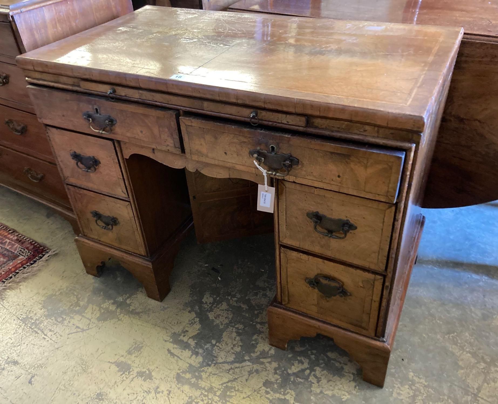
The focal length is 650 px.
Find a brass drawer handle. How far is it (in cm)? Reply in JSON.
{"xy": [331, 225], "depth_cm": 125.1}
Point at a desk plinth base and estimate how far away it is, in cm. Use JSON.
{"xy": [340, 337], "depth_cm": 139.0}
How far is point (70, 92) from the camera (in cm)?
137.3
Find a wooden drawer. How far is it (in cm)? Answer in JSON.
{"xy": [307, 150], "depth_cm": 117.3}
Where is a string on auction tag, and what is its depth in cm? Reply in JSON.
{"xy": [264, 174], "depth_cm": 124.9}
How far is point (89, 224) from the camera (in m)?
1.639
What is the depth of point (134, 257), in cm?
162.4
